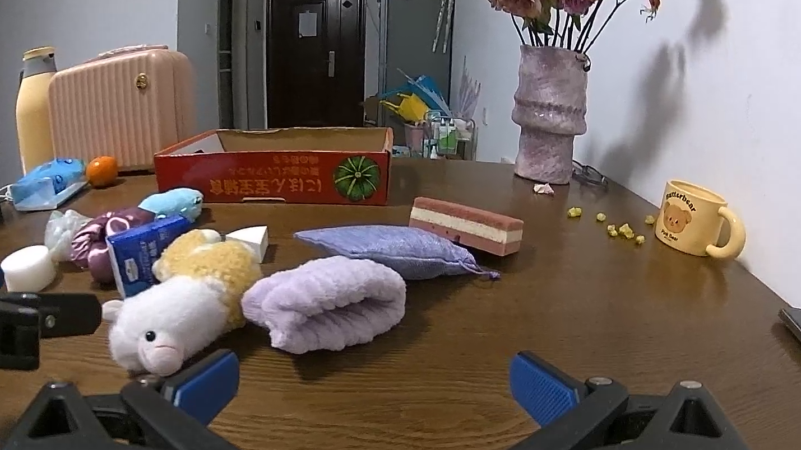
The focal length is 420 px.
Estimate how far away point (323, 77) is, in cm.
462.6
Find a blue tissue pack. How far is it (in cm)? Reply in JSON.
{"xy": [133, 249], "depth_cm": 29.9}
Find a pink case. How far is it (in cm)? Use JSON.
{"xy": [127, 103], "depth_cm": 63.8}
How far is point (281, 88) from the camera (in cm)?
467.4
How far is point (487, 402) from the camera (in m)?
0.225
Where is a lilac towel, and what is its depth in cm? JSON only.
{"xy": [333, 303], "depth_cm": 24.2}
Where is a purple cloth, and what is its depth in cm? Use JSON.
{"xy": [89, 242], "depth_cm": 31.8}
